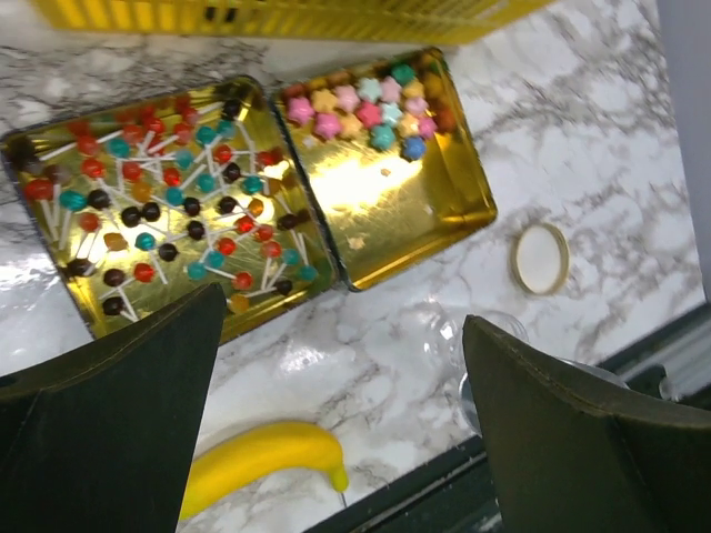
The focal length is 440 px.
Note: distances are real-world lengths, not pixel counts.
The vector from point (437, 446) to point (29, 485) has a length of 43 centimetres.
A string stretched from point (543, 340) to point (418, 48) would measure 35 centimetres.
The vector from point (158, 181) to point (512, 259) has a length of 37 centimetres.
Looking at point (418, 48) and point (543, 340), the camera sits closer to point (418, 48).
Depth comparison of point (260, 485) and point (29, 485): the farther is point (260, 485).
Judging by eye, point (512, 259) is 49 centimetres from the camera.
